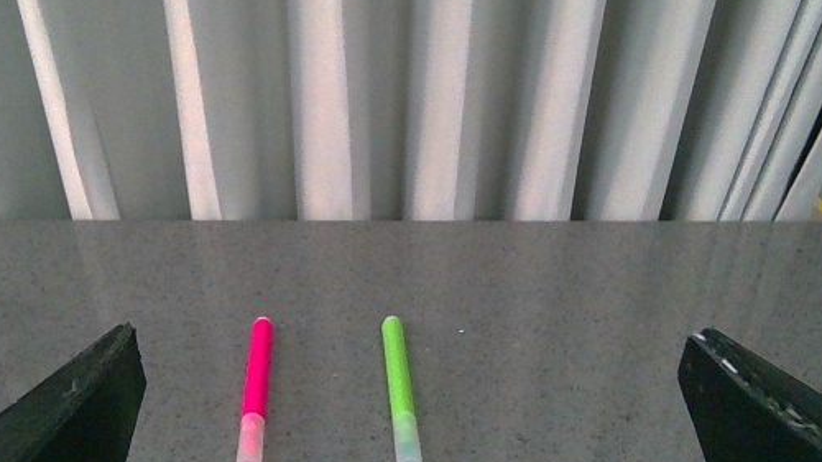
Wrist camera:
Please say whether the pink pen at (257, 374) appears left or right of the lime green marker at (400, 388) in the photo.
Answer: left
i'm wondering: would 400 mm forward take the fingertips past the pink pen at (257, 374)?
Answer: yes
